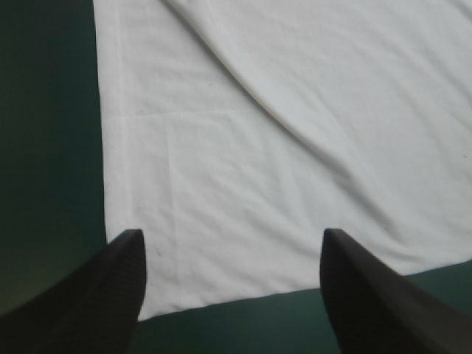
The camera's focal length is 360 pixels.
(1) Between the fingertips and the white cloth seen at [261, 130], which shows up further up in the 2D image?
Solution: In the 2D image, the white cloth seen at [261, 130] appears further up.
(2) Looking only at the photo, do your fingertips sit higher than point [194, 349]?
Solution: Yes.
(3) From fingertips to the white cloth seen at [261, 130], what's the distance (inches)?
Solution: Right now, the white cloth seen at [261, 130] is 8 inches from the gripper tips.
